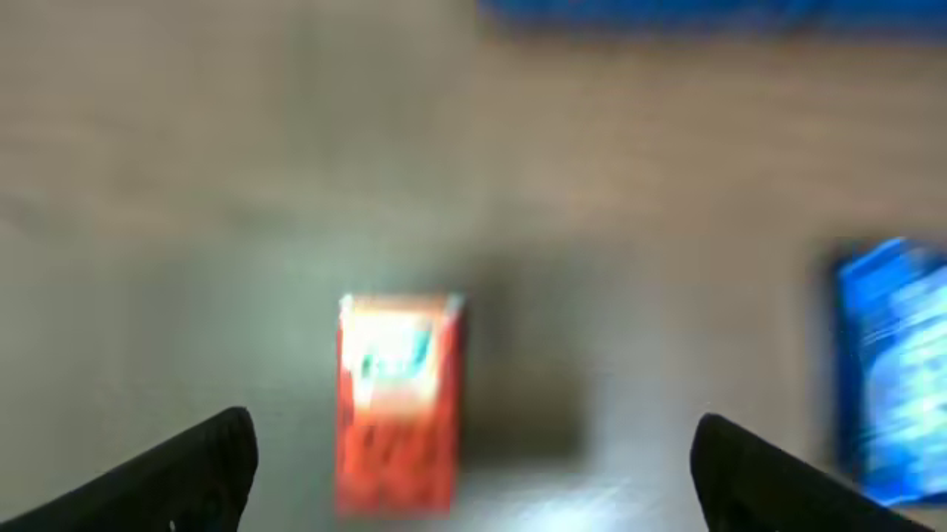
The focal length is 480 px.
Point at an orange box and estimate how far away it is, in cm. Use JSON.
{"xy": [400, 331], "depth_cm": 15.4}
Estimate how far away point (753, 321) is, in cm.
16.7
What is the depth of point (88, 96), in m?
0.17
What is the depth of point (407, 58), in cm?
17.5
